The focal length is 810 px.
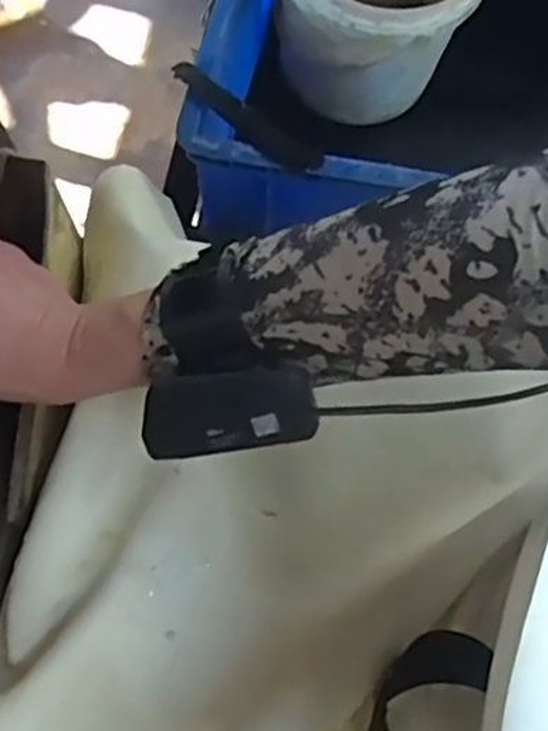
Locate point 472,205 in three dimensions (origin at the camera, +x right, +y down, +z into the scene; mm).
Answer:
(72, -58, 299)

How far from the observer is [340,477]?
421 mm

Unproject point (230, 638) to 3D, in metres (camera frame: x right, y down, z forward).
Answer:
(-0.022, 0.136, 0.405)

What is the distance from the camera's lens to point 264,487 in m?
0.42

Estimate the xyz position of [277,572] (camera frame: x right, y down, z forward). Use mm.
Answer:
(2, 107, 419)

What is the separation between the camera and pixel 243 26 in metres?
0.63

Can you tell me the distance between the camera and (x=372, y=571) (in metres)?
0.44

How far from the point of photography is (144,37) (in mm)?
1515

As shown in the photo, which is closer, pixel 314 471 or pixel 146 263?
pixel 314 471

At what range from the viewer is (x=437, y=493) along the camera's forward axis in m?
0.42

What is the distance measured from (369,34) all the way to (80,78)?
1037 mm

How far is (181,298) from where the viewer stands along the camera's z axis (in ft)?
1.16

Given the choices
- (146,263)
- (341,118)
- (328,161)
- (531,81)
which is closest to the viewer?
(146,263)

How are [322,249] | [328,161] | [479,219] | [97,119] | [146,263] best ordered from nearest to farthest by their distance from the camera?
[479,219]
[322,249]
[146,263]
[328,161]
[97,119]

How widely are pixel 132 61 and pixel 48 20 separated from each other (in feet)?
0.62

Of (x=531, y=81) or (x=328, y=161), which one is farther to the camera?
(x=531, y=81)

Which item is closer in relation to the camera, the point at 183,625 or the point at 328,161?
the point at 183,625

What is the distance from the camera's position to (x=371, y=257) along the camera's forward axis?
1.046ft

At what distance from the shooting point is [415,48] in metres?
0.62

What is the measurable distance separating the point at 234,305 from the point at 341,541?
154mm

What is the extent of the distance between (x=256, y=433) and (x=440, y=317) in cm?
8.8

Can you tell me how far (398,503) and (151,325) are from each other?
0.16m

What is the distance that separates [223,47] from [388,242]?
13.94 inches
